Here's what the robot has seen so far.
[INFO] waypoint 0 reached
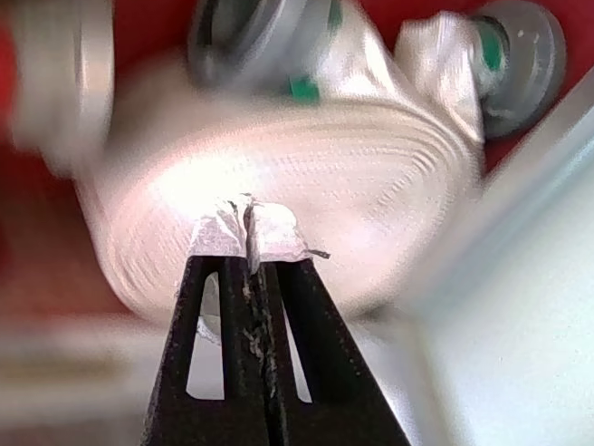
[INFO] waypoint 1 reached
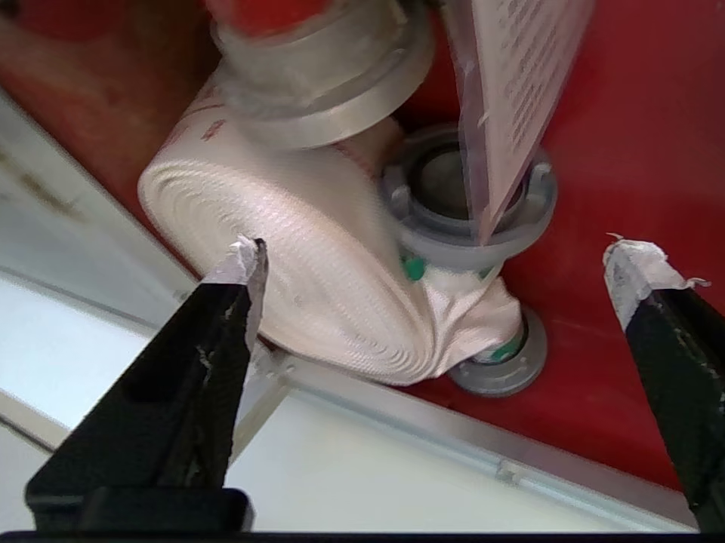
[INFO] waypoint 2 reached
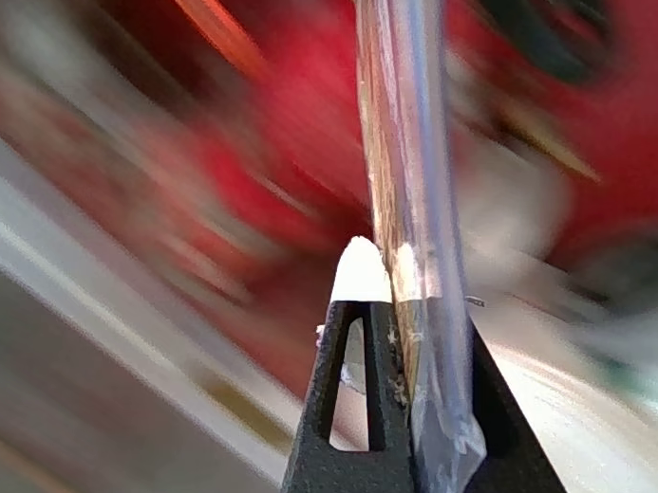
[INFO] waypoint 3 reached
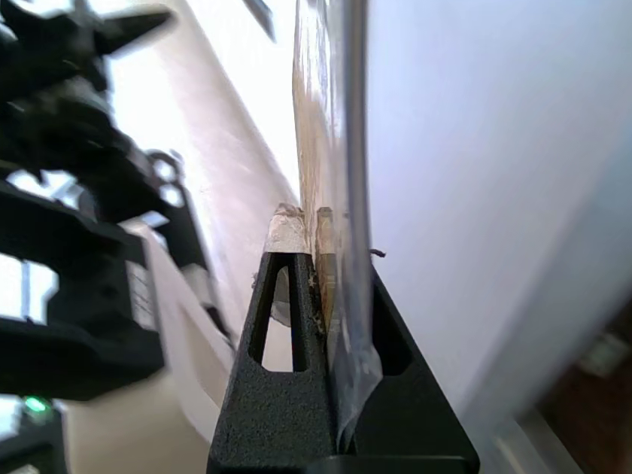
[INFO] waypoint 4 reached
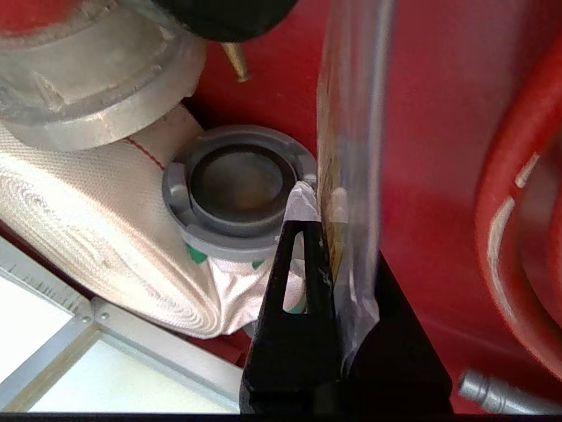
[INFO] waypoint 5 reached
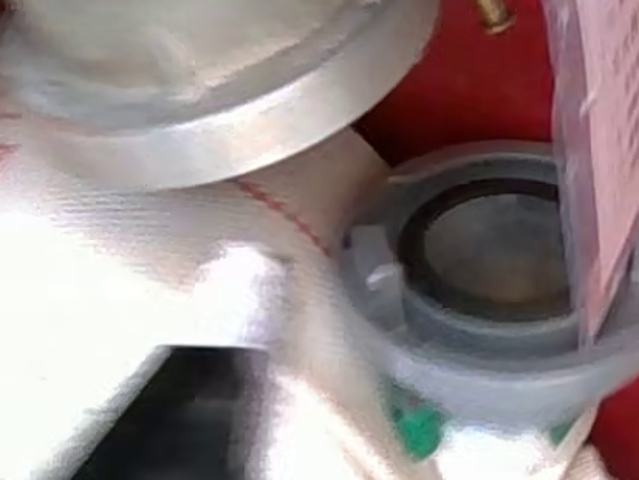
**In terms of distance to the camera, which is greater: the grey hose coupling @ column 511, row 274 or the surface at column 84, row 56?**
the grey hose coupling @ column 511, row 274

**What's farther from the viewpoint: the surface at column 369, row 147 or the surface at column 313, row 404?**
the surface at column 369, row 147

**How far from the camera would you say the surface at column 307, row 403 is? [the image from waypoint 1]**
approximately 464 millimetres

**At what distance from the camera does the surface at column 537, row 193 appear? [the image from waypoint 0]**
approximately 420 millimetres

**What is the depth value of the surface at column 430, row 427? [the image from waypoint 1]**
approximately 401 millimetres

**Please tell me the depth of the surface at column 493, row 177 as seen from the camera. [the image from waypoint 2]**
approximately 311 millimetres

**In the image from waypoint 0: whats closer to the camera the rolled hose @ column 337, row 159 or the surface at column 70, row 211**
the rolled hose @ column 337, row 159

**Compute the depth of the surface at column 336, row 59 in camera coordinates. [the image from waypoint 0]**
approximately 361 millimetres

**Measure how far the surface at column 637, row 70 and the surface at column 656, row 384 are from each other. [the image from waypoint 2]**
approximately 180 millimetres

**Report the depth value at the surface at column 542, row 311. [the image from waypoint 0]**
approximately 407 millimetres

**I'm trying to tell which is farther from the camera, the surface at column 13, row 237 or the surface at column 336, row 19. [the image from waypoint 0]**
the surface at column 13, row 237

